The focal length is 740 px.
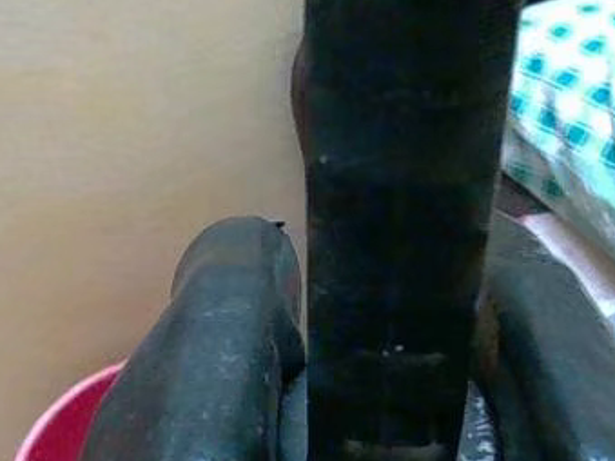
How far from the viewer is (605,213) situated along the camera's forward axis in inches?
17.03

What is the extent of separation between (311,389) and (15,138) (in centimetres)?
63.2

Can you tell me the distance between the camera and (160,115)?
2.191ft

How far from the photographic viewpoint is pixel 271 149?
72.7 centimetres

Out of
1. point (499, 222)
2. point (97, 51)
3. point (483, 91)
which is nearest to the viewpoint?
point (483, 91)

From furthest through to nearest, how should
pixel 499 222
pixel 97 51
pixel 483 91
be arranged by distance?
1. pixel 97 51
2. pixel 499 222
3. pixel 483 91

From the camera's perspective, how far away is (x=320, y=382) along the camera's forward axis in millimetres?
65

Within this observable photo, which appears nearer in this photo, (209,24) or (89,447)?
(89,447)

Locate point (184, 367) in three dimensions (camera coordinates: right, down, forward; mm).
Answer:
(-10, 11, 62)

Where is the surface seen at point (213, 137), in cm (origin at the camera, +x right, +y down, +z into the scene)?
(-8.9, -8.9, 69.8)

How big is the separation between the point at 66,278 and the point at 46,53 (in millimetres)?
242

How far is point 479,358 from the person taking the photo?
7.4cm

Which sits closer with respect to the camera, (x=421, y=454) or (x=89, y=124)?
(x=421, y=454)

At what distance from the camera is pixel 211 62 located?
0.653m

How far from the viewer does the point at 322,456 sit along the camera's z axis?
0.068 m

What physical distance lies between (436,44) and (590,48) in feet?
1.489

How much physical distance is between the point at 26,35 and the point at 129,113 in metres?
0.111

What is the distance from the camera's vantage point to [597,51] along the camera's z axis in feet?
1.502

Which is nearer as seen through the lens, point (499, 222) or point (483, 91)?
point (483, 91)

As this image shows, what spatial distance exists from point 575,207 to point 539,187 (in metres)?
0.042

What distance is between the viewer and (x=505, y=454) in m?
0.070

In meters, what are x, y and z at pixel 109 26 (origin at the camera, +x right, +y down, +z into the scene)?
(-0.164, -0.169, 0.604)

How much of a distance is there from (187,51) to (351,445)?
1.999 ft
